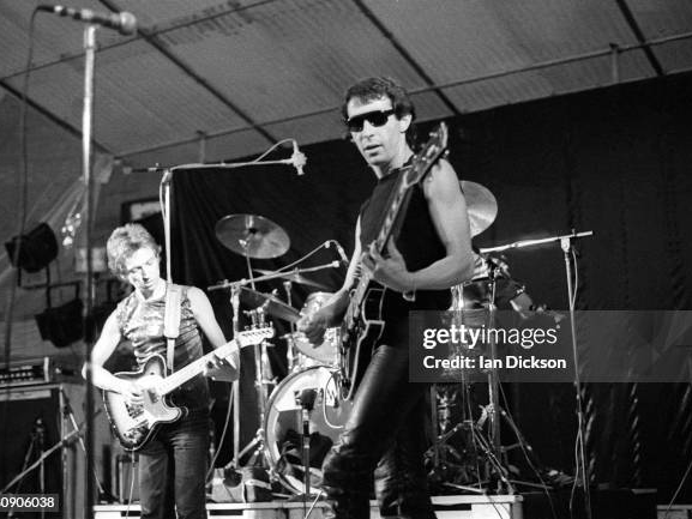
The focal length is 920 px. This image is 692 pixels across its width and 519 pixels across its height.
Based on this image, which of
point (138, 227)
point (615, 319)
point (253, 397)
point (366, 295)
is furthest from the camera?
point (253, 397)

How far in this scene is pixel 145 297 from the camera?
16.5ft

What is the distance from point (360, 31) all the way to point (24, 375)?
4049mm

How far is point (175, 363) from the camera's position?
197 inches

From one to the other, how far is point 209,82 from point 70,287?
2410mm

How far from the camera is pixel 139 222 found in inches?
353

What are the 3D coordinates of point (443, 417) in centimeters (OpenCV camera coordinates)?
(74, 120, 700)

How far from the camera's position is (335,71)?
755 centimetres

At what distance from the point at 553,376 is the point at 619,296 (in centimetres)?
81

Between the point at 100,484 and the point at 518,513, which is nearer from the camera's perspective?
the point at 518,513

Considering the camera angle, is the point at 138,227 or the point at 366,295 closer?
the point at 366,295

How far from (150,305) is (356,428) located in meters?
2.34

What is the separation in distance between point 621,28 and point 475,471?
3418 millimetres

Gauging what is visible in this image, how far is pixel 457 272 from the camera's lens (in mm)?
3007

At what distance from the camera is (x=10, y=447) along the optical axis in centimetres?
788

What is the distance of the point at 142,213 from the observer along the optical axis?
9.02 m

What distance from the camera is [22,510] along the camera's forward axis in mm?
7144

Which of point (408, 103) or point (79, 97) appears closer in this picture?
point (408, 103)

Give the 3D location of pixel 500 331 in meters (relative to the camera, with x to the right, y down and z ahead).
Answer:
(1.22, 0.57, 7.25)

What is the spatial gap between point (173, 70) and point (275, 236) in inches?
64.4

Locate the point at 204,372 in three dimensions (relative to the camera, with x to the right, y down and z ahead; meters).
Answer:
(-0.77, 0.61, 5.01)

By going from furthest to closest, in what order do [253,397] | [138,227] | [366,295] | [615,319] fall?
1. [253,397]
2. [615,319]
3. [138,227]
4. [366,295]

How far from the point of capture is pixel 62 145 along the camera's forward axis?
851 centimetres
